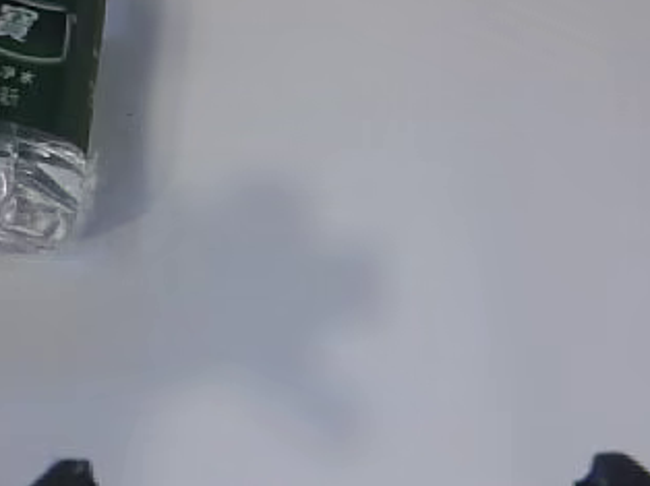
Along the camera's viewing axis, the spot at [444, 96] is 14.2 in out.
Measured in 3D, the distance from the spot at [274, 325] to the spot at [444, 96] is 4.0 in.
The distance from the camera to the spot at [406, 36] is 14.4 in.
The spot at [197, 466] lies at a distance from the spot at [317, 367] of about 2.0 in.
